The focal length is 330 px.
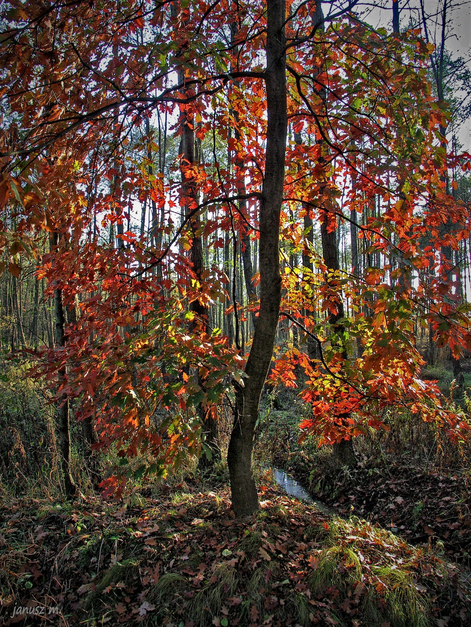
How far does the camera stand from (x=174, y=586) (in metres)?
2.68

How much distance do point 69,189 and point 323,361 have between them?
261 centimetres

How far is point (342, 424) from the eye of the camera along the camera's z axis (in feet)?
14.1

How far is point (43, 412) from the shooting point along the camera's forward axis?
580 cm

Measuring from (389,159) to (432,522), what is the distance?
4198 mm

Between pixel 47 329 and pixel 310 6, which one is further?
pixel 47 329

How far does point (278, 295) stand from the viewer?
9.63ft

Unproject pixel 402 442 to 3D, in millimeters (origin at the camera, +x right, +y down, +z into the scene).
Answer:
(3005, 2327, 5906)

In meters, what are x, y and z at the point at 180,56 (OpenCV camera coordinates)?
(-0.38, -1.78, 2.27)

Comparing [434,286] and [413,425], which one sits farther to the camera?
[413,425]

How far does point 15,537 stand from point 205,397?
302 centimetres

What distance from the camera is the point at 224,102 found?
9.29 ft

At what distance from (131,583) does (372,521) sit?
10.3 ft

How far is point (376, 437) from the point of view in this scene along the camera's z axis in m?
6.06

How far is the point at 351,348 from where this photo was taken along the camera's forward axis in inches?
122

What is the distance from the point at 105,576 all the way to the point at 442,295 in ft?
11.5

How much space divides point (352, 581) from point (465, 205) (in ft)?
10.6

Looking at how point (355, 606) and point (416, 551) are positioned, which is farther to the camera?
point (416, 551)

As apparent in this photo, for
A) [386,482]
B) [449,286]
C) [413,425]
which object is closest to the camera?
[449,286]

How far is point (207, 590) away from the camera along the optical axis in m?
2.64

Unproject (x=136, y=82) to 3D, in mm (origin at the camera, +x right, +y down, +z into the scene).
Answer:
(-784, -1830, 2594)

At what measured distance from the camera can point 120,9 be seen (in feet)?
9.34

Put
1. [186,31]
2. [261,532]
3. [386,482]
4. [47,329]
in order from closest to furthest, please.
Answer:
[186,31], [261,532], [386,482], [47,329]
